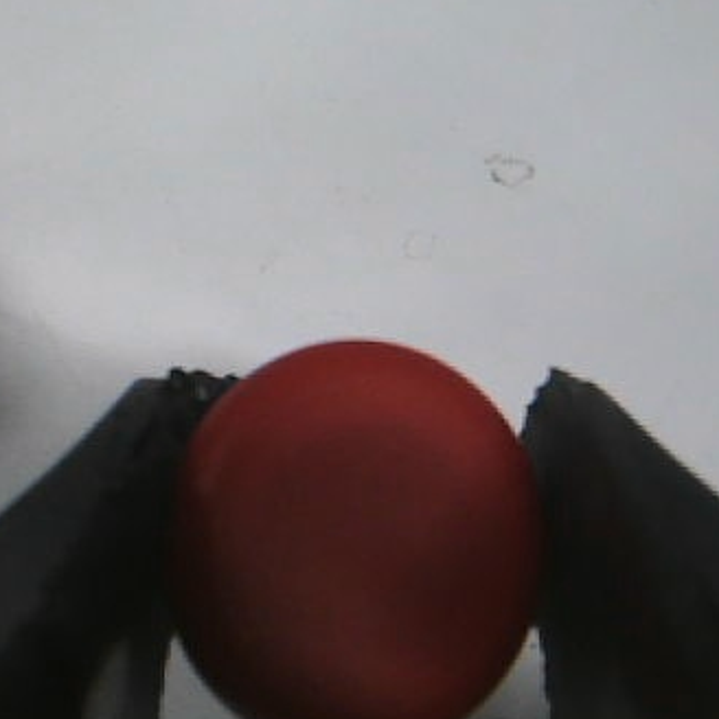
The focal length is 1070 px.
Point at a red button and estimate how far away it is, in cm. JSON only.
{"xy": [358, 529], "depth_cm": 10.2}
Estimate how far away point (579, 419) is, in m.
0.110
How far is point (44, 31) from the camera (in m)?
0.191
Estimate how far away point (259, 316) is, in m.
0.185
